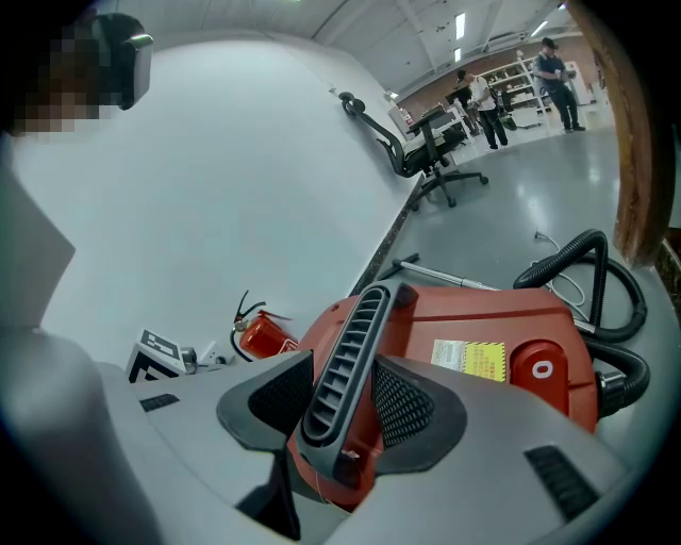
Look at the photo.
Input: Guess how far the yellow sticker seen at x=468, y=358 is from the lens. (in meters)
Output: Somewhere near 0.078 meters.
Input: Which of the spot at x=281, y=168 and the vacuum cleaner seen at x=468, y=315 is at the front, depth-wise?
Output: It looks like the vacuum cleaner seen at x=468, y=315 is nearer.
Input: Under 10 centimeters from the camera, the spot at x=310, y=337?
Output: No
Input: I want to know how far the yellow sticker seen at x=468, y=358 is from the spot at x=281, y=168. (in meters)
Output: I get 0.869 meters.
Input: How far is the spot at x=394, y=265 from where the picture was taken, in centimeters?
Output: 86.4 centimeters from the camera.
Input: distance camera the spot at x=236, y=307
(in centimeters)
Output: Looks like 50.7 centimeters.
